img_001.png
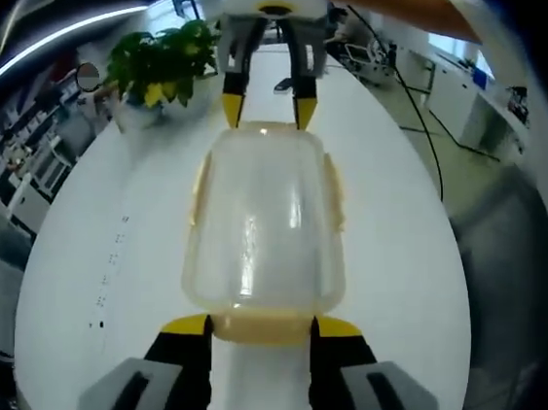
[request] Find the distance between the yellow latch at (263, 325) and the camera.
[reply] 0.111 meters.
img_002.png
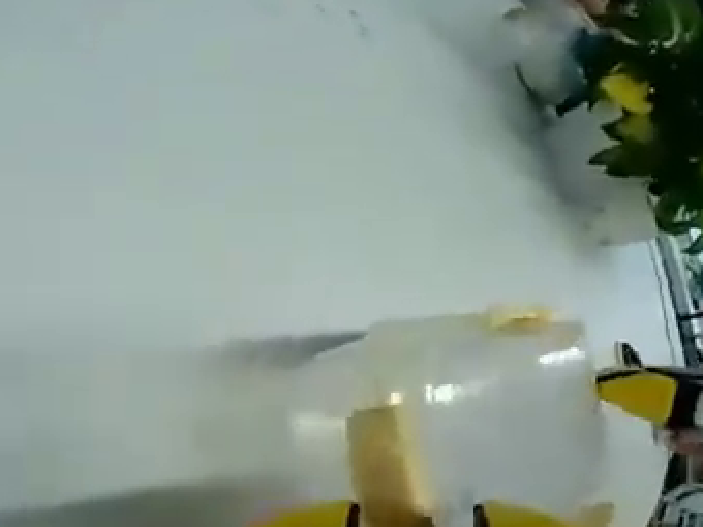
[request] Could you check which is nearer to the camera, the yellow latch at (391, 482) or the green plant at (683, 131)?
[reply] The yellow latch.
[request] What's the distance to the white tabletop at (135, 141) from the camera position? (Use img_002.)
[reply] 0.160 meters.
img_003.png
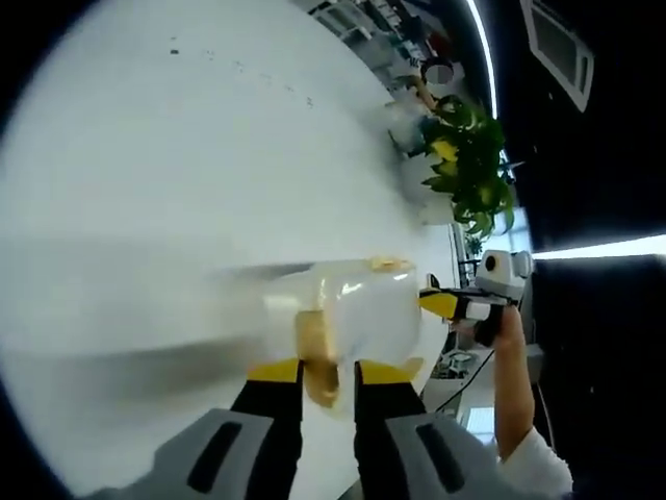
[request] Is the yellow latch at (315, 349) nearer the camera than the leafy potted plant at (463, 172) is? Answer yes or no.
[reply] Yes.
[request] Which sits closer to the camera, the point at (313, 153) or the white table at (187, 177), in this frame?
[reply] The white table at (187, 177).
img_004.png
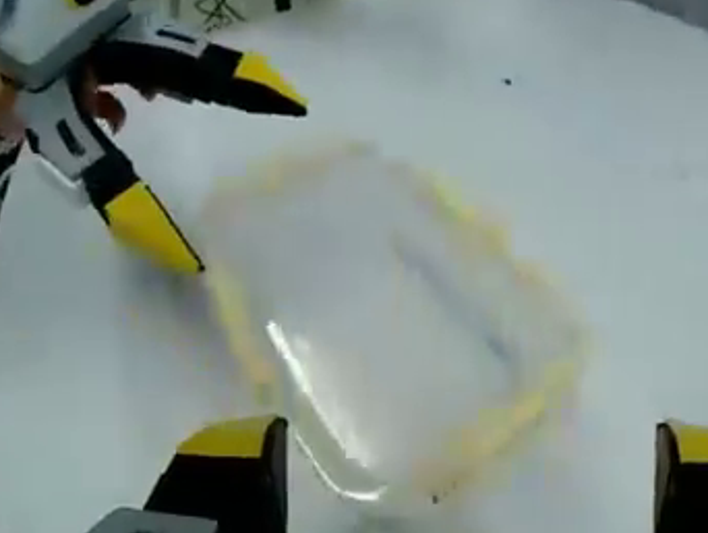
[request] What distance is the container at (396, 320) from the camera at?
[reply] 0.243 meters.
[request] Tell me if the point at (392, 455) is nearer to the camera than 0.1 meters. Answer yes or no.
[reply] No.
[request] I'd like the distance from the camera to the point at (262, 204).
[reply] 0.322 meters.
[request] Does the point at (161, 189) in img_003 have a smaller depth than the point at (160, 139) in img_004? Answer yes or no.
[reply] Yes.
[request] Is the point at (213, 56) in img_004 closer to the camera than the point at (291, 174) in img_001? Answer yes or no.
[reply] No.
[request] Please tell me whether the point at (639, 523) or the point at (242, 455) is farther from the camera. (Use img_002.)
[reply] The point at (639, 523).
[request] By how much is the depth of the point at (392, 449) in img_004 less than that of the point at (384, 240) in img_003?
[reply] 0.182 meters.
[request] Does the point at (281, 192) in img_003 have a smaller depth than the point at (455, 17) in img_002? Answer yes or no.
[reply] Yes.
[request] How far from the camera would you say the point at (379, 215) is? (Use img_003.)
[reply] 0.374 meters.
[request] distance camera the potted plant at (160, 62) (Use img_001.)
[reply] 0.333 meters.
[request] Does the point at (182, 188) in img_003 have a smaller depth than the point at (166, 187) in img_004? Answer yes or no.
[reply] Yes.
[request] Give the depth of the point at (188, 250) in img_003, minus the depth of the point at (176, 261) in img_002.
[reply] -0.036 meters.
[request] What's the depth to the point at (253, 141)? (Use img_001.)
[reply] 0.196 meters.
